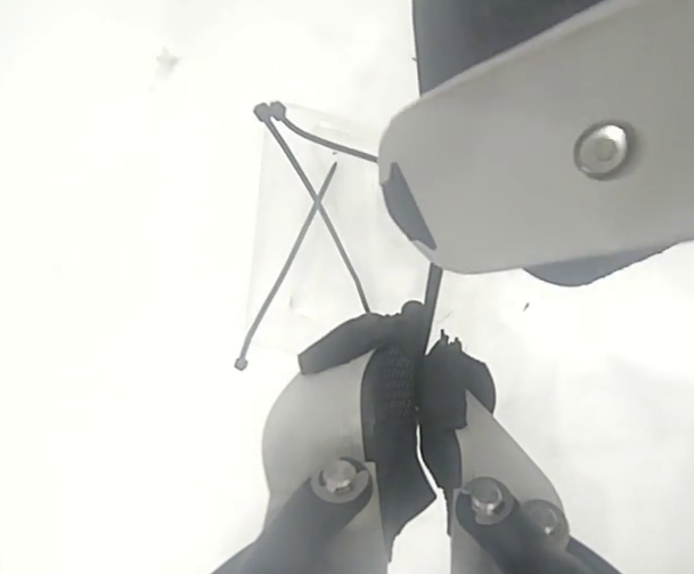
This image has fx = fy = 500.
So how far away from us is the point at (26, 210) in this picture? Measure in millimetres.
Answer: 285 mm
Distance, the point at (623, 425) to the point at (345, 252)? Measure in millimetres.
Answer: 155 mm
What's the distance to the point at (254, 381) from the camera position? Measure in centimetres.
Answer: 26.8 cm
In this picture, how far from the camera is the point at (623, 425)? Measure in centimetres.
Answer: 21.7 cm
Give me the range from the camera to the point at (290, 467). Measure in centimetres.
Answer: 9.1 cm
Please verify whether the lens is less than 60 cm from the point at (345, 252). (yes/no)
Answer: yes
